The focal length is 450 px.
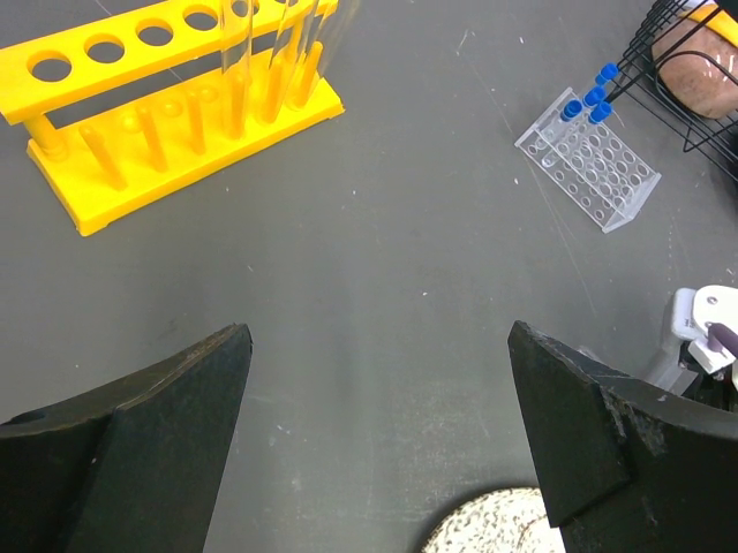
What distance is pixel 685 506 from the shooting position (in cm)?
6.3

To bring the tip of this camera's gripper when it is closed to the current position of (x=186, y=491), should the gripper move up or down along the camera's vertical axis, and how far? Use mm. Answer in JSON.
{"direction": "down", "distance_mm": 30}

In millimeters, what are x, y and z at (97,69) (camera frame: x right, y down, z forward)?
(-164, -123, 263)

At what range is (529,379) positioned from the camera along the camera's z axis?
0.13 m

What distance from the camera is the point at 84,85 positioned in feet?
0.85

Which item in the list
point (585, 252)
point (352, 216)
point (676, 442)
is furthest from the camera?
point (585, 252)

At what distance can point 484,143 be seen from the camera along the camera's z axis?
17.70 inches

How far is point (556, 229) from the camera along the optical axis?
1.455ft

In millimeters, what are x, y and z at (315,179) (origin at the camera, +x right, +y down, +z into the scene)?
(-51, -84, 386)

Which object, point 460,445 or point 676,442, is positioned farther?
point 460,445

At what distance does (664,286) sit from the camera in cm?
46.3

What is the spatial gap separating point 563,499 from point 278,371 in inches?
10.04

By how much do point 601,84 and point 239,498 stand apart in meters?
0.46

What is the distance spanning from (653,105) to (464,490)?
49.8 centimetres

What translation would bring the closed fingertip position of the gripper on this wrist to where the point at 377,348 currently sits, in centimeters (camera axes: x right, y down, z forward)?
(0.1, 3.7, 20.9)

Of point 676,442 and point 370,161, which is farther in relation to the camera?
point 370,161

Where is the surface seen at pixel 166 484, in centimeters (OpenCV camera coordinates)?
(-4.3, 4.3, 9.3)

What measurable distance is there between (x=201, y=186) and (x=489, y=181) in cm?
26.3

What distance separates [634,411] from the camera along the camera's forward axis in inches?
2.99

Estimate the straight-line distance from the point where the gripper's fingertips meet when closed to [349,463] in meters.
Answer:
0.21

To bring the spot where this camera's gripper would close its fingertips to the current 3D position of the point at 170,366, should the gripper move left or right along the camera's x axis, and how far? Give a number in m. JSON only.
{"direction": "left", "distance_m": 0.049}

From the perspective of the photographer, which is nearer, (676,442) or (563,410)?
(676,442)

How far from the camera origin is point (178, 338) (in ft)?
1.05

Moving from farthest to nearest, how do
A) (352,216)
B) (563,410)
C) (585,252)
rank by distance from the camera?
(585,252) > (352,216) > (563,410)

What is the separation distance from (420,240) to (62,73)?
12.36 inches

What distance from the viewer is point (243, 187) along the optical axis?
14.39 inches
